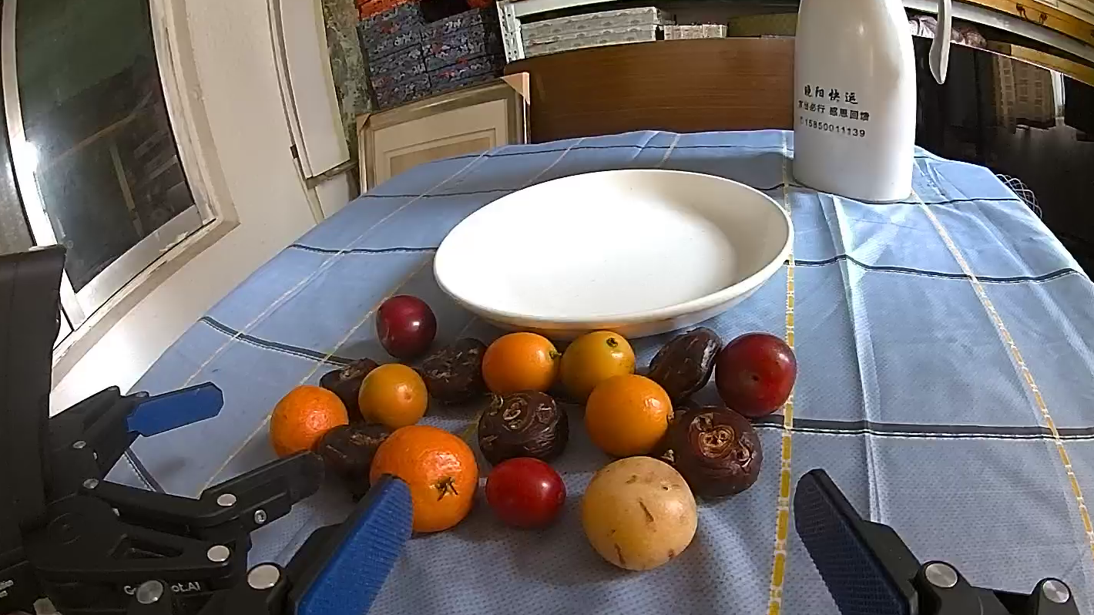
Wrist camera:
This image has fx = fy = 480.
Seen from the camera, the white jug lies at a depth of 36.6 cm.
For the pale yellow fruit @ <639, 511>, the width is 4.0 cm.
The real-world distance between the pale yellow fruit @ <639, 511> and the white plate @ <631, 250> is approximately 24.4 cm.
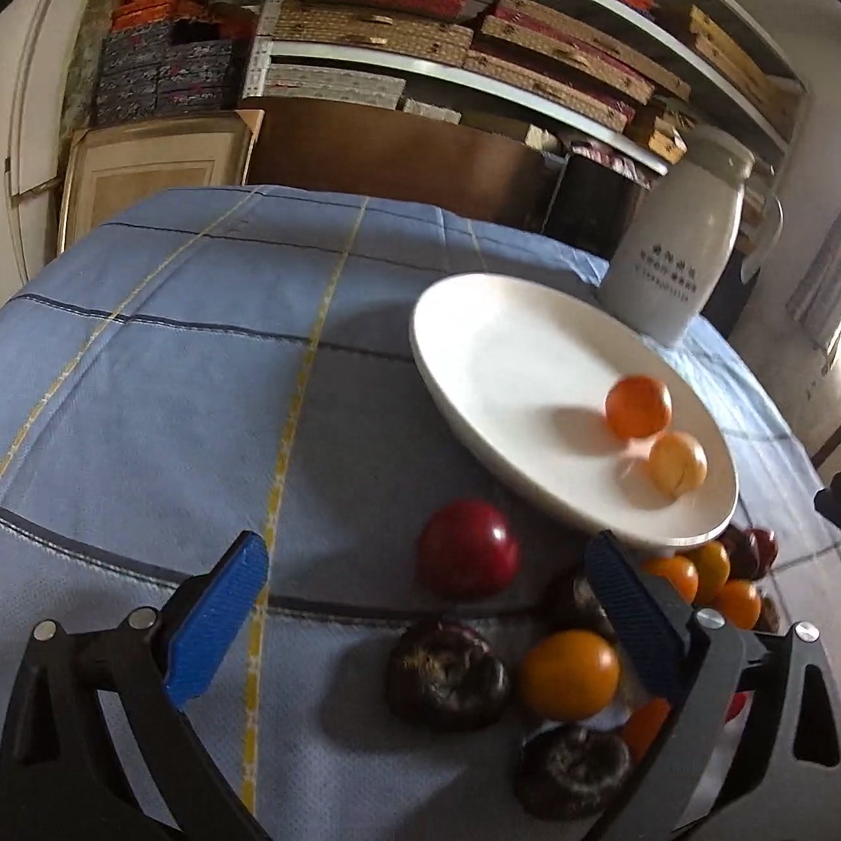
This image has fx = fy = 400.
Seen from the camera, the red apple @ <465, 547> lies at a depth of 13.6 cm.
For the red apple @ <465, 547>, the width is 3.9 cm.
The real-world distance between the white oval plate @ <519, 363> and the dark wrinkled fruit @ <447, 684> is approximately 22.5 cm.
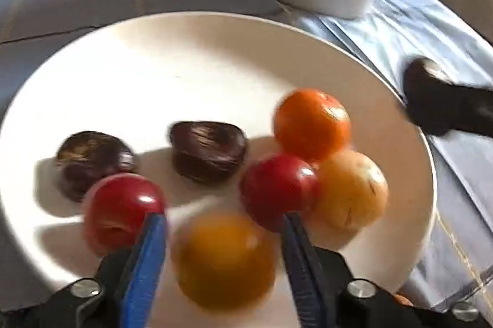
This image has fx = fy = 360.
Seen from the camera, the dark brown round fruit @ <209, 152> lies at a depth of 18.9 cm.
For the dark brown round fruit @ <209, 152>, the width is 3.9 cm.
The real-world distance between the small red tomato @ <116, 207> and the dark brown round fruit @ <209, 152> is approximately 6.5 cm.
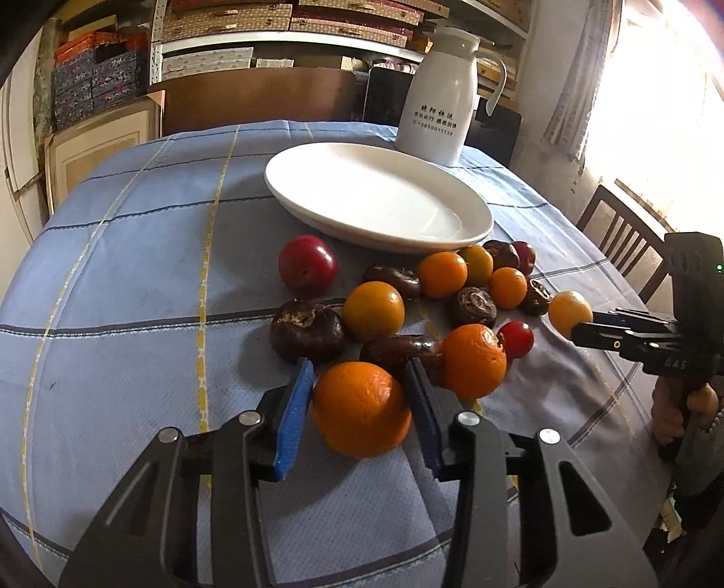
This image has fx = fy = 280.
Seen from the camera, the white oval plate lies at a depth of 31.0 cm.
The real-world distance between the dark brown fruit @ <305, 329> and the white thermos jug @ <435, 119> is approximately 47.6 cm.
